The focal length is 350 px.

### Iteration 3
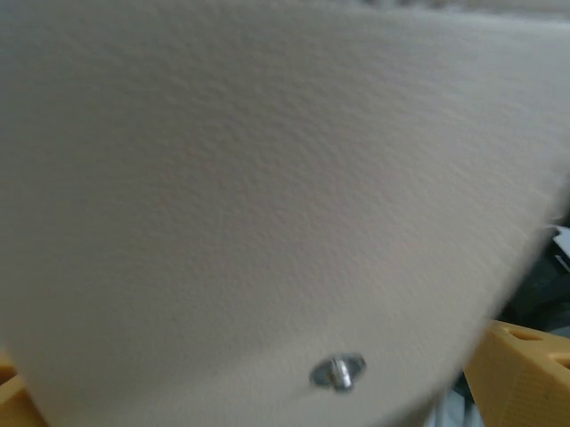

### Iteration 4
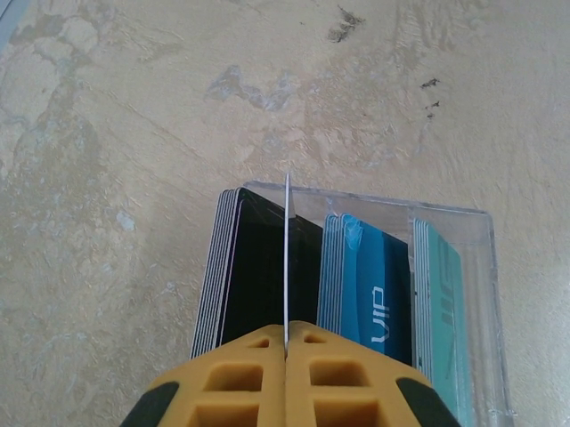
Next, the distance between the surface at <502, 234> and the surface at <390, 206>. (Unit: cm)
5.9 centimetres

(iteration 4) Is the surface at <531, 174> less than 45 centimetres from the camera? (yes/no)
yes

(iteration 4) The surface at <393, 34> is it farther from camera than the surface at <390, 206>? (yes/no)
yes

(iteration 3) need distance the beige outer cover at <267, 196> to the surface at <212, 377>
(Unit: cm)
3.8 centimetres

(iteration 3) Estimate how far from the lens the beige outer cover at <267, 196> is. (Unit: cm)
5.3 centimetres

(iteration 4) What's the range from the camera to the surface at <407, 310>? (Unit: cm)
13.8 centimetres

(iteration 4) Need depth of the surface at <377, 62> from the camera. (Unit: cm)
23.0 centimetres

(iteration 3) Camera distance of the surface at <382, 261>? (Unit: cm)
6.0 centimetres

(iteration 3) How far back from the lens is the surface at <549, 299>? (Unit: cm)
32.3 centimetres

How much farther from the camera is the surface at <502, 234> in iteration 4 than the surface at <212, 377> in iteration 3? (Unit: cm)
11.5 centimetres

